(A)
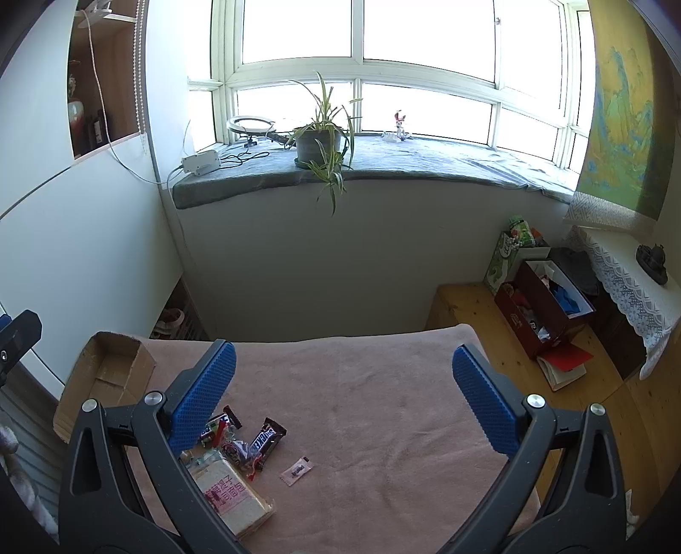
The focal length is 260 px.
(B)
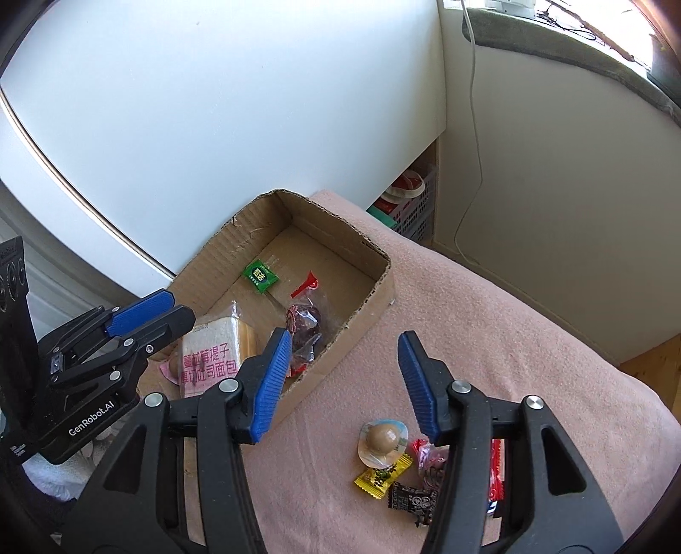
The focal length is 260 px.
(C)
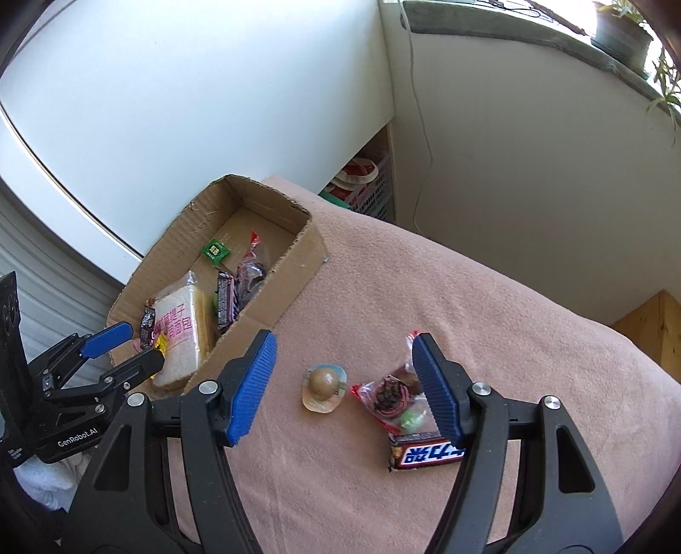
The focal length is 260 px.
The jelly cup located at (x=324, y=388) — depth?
approximately 19.8 cm

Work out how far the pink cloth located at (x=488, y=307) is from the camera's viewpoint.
approximately 21.0 cm

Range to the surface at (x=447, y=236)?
approximately 80.0 cm

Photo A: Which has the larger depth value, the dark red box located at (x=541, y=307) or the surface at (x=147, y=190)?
the dark red box located at (x=541, y=307)

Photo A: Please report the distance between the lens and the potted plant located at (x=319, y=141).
approximately 65.5 cm

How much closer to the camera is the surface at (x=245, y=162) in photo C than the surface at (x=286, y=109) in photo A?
84.0 cm

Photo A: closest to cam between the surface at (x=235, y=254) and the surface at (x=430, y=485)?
the surface at (x=430, y=485)

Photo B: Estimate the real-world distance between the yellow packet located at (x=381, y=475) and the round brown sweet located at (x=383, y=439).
approximately 3.4 cm

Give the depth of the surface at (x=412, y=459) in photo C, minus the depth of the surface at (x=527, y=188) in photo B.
-30.8 cm

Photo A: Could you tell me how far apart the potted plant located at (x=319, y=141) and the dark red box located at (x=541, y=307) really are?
approximately 87.9 cm

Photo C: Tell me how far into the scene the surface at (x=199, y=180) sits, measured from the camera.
approximately 28.8 cm

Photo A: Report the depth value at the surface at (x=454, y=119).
approximately 124.9 cm

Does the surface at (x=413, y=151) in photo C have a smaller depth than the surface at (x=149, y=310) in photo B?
no

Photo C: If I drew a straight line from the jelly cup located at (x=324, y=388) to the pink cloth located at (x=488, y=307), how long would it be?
approximately 16.0 cm

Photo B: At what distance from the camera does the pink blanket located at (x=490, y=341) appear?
approximately 19.6 cm

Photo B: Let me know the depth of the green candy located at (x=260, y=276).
approximately 27.5 cm

